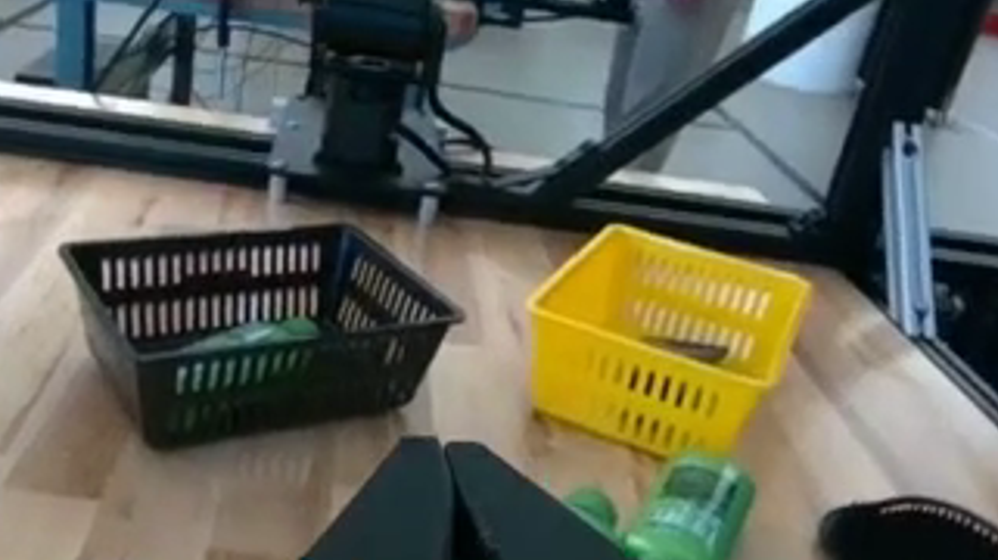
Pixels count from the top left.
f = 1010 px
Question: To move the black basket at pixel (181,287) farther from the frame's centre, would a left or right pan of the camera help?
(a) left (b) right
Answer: (b) right

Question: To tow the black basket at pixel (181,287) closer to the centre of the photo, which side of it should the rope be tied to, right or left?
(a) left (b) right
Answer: (b) right

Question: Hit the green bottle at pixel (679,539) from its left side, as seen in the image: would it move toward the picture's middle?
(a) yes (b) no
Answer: (b) no

